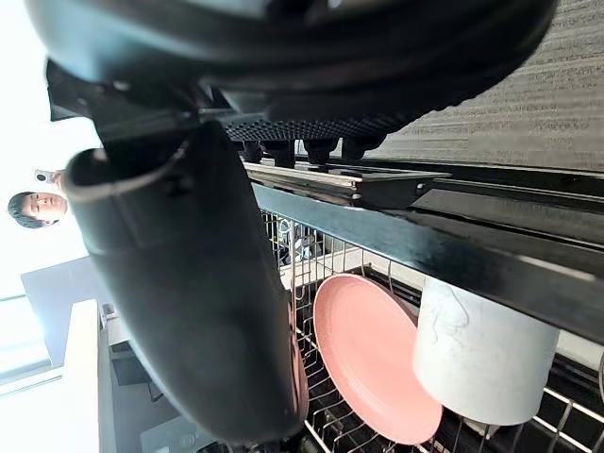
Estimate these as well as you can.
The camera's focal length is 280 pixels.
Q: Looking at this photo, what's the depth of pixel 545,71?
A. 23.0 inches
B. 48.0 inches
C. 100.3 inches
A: A
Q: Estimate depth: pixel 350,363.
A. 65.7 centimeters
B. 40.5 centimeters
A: B
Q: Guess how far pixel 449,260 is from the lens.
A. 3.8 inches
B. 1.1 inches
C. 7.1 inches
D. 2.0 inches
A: A
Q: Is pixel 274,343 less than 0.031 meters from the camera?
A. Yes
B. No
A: B
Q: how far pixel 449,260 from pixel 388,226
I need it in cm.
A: 2.5 centimeters
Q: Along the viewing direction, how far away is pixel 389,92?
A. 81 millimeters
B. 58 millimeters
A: B
